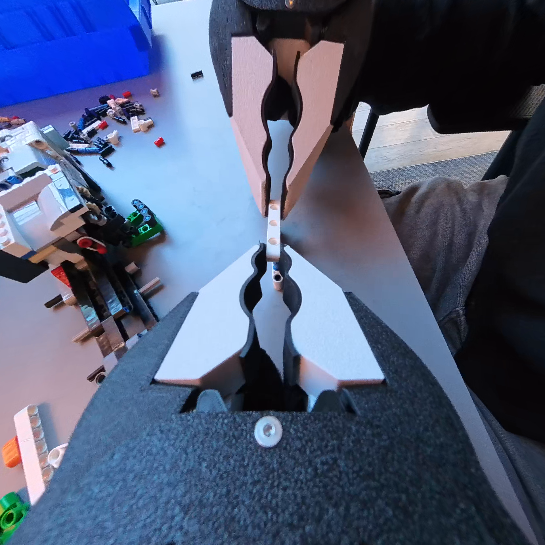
the spot at pixel <322, 268> depth from viewpoint: 18 cm
the spot at pixel <362, 313> depth estimate: 9 cm
more distant: the spot at pixel <224, 112> or the spot at pixel <471, 141>: the spot at pixel <471, 141>
viewer distance to the spot at pixel <511, 143>: 34 cm
depth of the spot at pixel <455, 216>: 31 cm
the spot at pixel <163, 254> range from camera: 19 cm
